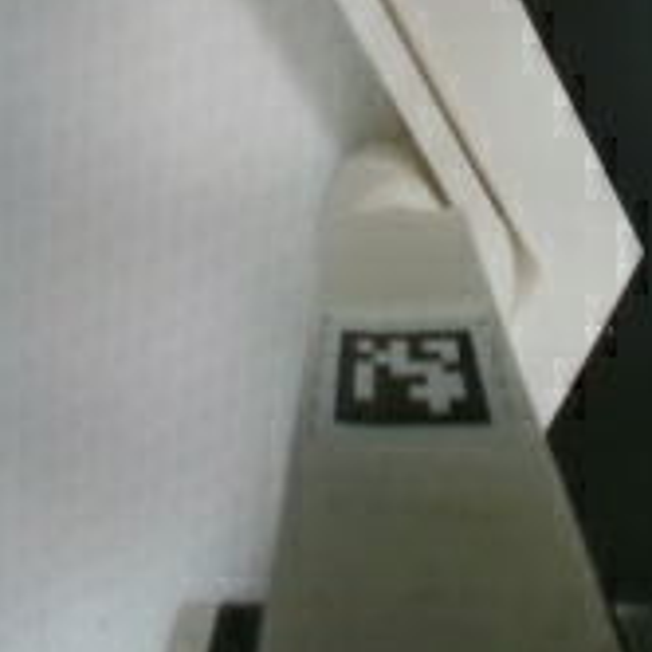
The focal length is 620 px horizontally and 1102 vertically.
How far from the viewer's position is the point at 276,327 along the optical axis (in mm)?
176

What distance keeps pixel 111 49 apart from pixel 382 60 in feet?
0.225

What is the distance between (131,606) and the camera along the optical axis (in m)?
0.189

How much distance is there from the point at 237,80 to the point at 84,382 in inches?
2.47

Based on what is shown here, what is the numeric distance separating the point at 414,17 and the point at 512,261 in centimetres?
4.3

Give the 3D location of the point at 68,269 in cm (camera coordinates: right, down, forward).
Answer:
(-6.7, -0.8, 16.8)

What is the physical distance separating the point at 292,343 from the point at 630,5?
0.360ft

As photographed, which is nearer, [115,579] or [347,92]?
[347,92]

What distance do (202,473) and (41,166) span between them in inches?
2.45

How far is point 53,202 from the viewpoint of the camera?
16.4 cm

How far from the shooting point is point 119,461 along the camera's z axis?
18.0 centimetres

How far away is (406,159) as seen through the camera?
155 millimetres

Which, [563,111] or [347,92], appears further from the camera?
[347,92]

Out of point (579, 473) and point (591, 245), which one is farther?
point (579, 473)

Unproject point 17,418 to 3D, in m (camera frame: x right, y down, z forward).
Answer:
(-0.083, 0.014, 0.175)

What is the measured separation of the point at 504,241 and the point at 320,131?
5.2cm

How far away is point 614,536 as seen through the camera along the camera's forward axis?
204mm

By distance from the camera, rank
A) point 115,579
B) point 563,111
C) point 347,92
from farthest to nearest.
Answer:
point 115,579 > point 347,92 > point 563,111

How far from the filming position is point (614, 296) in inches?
6.12

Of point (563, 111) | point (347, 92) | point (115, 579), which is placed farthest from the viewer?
point (115, 579)

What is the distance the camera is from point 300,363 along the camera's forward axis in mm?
179

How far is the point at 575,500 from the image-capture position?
20.1 cm

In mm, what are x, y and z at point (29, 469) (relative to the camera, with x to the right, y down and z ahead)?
(-81, 22, 178)
